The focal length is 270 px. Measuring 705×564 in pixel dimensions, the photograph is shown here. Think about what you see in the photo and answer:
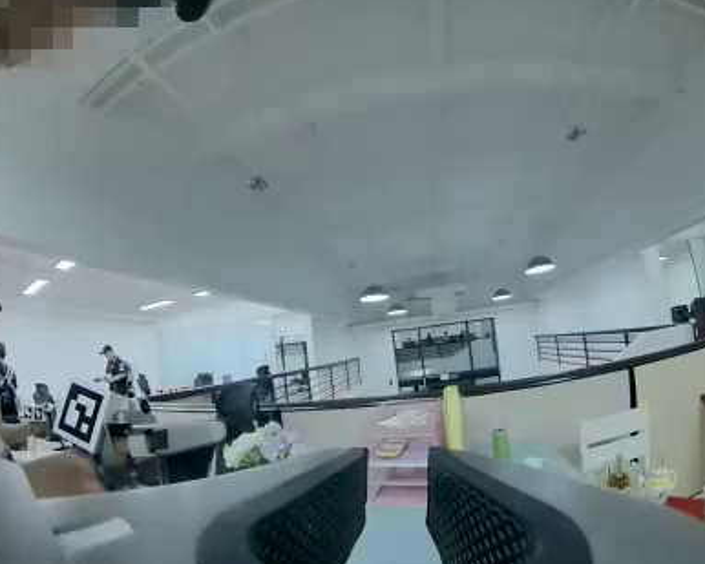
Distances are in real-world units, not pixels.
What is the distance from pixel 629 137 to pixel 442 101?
2790 mm

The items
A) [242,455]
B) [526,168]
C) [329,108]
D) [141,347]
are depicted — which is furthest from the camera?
[141,347]

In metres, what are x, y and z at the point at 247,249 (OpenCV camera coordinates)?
(-1.548, -0.496, 4.042)

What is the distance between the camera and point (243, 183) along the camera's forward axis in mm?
3369

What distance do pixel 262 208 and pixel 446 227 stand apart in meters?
3.181

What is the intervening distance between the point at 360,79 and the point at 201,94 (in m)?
1.461

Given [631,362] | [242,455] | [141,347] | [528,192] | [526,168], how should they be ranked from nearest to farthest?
[242,455] < [631,362] < [526,168] < [528,192] < [141,347]

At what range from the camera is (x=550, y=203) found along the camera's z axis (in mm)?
4142

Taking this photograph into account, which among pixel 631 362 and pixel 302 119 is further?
pixel 302 119

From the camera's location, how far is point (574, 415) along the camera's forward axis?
3.032 ft

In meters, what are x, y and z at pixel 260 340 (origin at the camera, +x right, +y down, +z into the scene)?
(-2.061, 1.256, 5.959)

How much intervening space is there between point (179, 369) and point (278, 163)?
5.777 metres

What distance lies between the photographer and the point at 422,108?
2625mm

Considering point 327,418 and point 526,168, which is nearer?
point 327,418

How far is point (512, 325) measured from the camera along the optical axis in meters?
6.955

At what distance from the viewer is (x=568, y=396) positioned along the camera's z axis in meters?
0.956

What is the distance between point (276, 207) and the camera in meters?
3.920

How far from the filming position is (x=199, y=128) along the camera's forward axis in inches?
101.19

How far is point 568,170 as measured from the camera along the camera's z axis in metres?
3.340

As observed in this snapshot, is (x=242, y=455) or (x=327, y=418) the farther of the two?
(x=327, y=418)

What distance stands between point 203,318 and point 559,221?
27.195ft

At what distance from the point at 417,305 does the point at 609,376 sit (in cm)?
647.9

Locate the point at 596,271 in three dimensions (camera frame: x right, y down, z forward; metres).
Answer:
(4.759, -0.348, 4.181)
